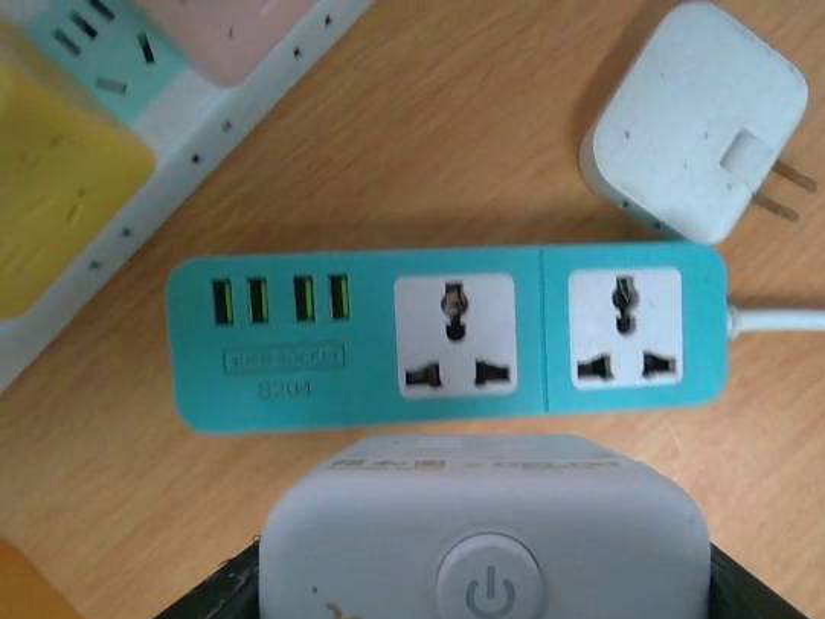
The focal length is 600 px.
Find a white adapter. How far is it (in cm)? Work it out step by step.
Location: (690, 136)
Edge pixels: (656, 230), (772, 50)
Size in pixels = sqrt((772 - 656)**2 + (230 - 50)**2) = 214 px
True size ~ 6.6 cm
Depth = focal length * true size / size in pixels = 600 * 6.6 / 214 = 18.5 cm
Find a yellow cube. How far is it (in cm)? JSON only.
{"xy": [72, 166], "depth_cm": 12.5}
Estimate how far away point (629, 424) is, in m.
0.207
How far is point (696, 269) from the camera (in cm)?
17.4
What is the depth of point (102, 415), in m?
0.189
